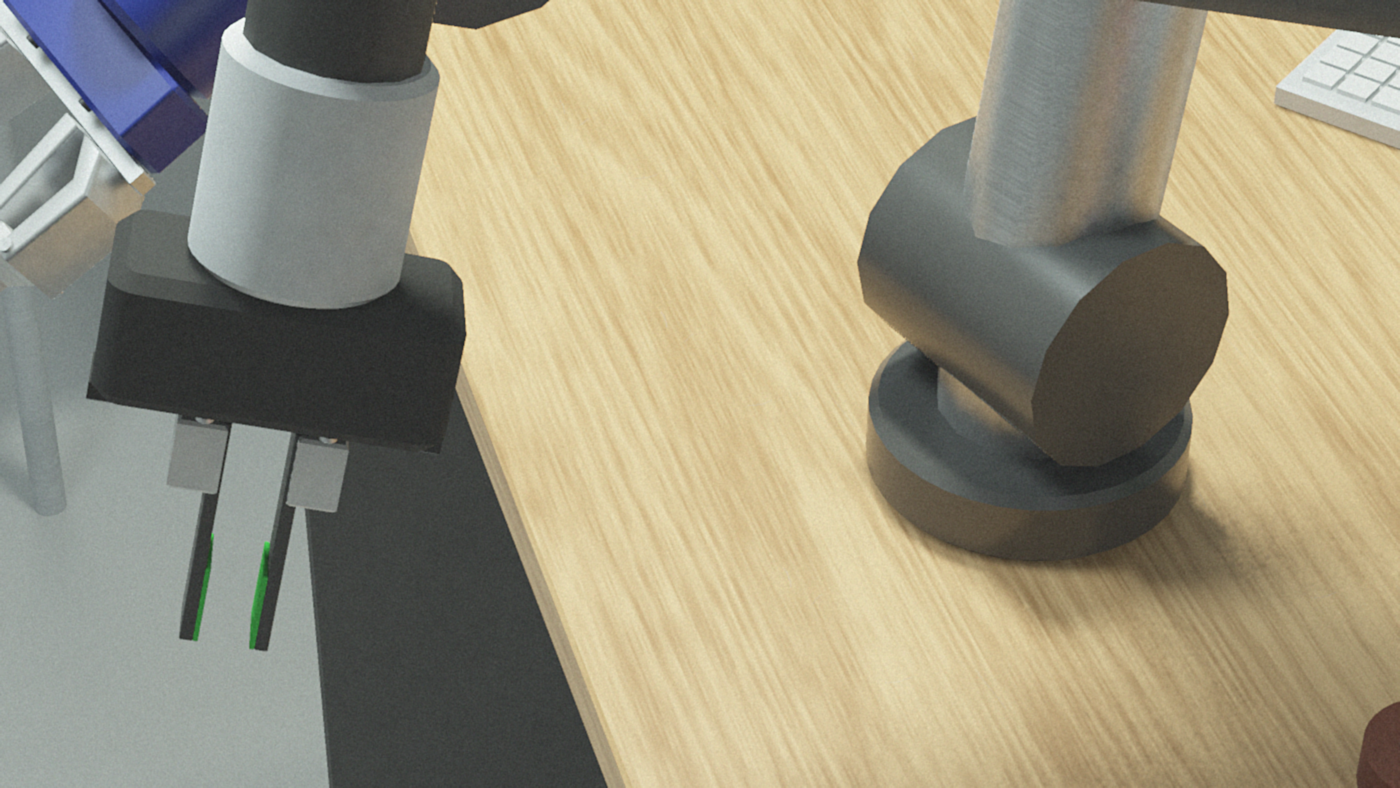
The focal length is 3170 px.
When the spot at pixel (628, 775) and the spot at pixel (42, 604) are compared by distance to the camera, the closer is the spot at pixel (628, 775).
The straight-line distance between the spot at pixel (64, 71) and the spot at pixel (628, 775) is 0.40 meters.
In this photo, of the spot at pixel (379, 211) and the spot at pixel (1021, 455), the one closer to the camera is the spot at pixel (379, 211).
